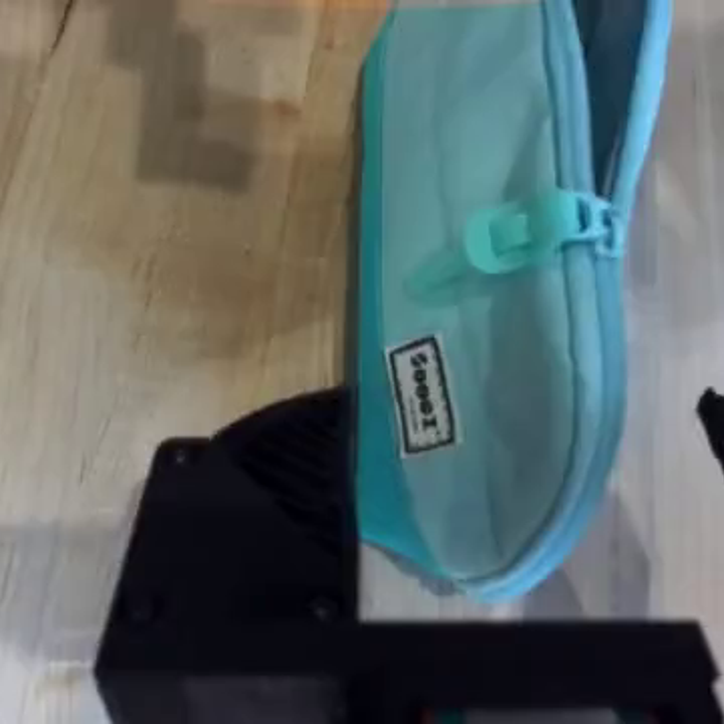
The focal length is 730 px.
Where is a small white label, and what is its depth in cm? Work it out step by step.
Pixel: (417, 363)
Endpoints: (414, 340), (430, 450)
Size in the image = sqrt((430 - 414)**2 + (450 - 340)**2) = 111 px
Actual size ~ 3.2 cm
Distance from the camera = focal length * actual size / size in the image = 730 * 3.2 / 111 = 21.0 cm
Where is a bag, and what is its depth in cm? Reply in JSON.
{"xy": [511, 89], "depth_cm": 19.9}
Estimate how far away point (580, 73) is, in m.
0.185
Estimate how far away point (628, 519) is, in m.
0.273
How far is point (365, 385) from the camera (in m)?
0.241
